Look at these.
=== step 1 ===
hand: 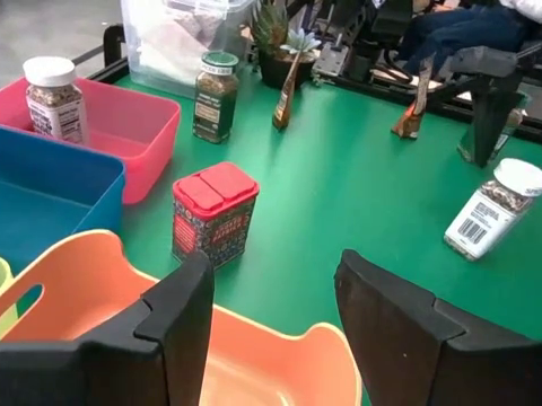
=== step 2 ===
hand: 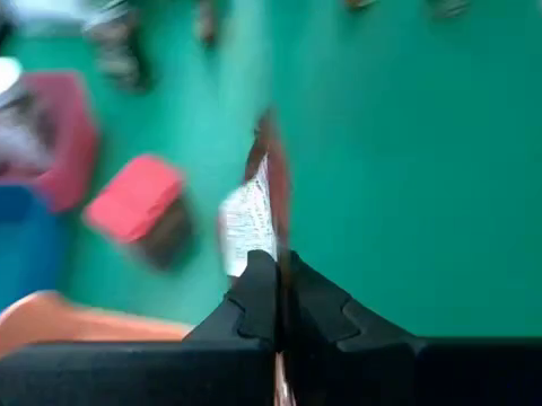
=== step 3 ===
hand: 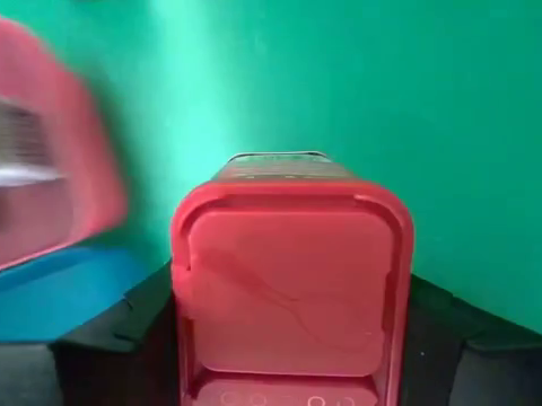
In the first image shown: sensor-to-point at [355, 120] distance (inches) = 25.5
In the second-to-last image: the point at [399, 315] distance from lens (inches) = 12.6
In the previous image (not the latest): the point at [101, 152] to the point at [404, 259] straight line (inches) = 13.3
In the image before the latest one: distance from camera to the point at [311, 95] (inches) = 17.7
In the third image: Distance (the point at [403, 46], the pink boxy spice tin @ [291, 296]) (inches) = 9.2
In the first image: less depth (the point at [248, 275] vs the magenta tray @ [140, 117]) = point at [248, 275]
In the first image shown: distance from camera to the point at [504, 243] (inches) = 18.6
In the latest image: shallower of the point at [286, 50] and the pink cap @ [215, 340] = pink cap @ [215, 340]
